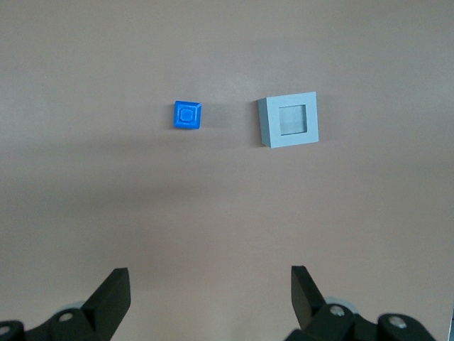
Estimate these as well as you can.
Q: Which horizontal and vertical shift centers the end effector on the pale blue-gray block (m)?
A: Right 0.115 m, then up 0.096 m.
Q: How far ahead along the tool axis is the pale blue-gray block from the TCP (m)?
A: Roughly 0.359 m.
